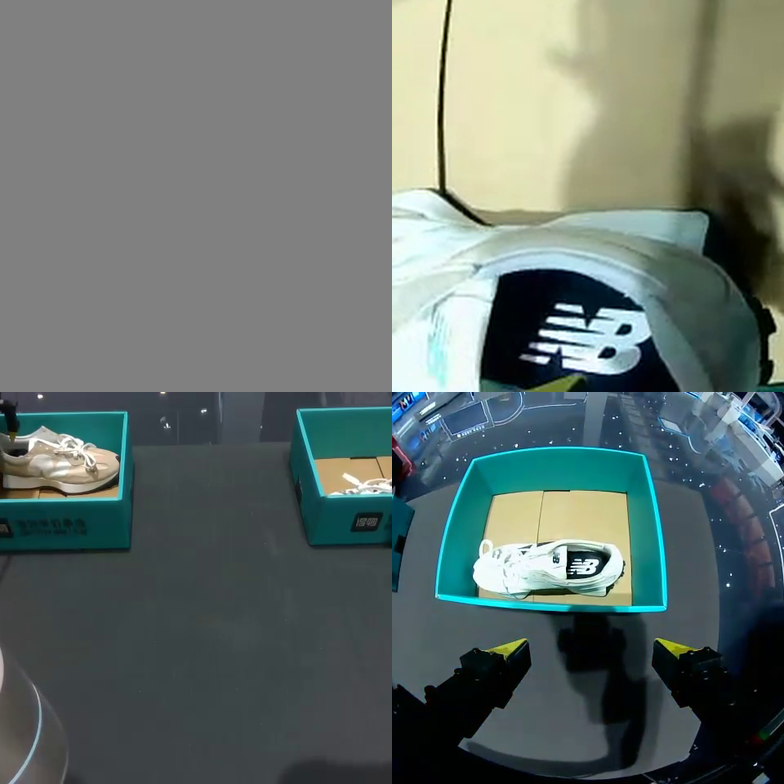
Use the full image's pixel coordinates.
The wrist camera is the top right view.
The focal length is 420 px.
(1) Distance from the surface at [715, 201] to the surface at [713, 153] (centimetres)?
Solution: Somewhere around 2.4 centimetres.
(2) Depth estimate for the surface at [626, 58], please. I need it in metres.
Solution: Approximately 0.216 metres.
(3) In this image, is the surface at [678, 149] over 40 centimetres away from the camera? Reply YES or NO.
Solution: NO
